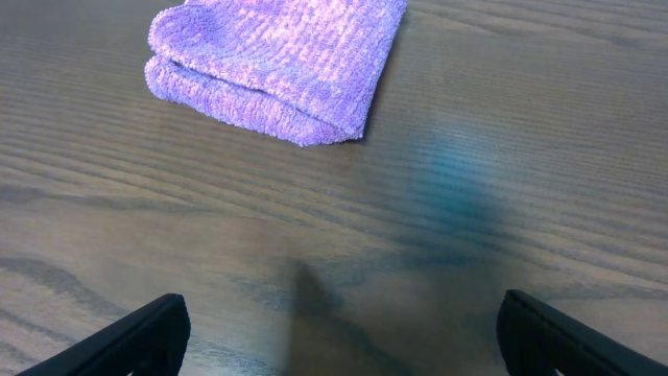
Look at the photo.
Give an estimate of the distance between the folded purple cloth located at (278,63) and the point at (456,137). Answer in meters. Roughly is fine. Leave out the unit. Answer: 0.12
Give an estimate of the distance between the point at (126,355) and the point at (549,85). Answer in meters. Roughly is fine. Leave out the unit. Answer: 0.27
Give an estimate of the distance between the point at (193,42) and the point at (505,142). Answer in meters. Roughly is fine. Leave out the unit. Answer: 0.21
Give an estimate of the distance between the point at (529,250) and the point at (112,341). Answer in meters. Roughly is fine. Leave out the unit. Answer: 0.19
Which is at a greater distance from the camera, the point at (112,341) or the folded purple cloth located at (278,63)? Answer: folded purple cloth located at (278,63)
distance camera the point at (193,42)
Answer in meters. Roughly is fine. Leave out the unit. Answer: 0.22
